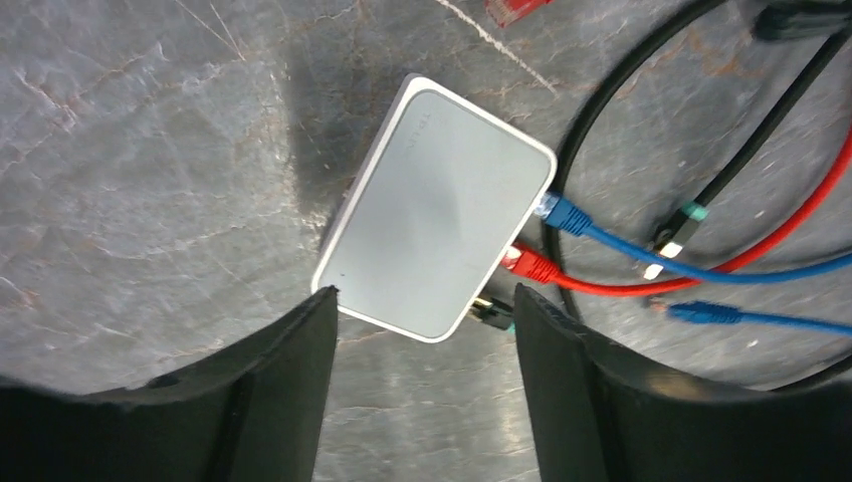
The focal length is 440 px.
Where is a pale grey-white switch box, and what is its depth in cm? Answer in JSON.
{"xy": [453, 178], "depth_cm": 17.2}
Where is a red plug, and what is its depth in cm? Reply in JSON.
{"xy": [521, 260], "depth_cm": 20.1}
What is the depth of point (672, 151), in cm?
20.9
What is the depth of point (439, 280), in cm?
19.2
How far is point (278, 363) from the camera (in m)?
0.090
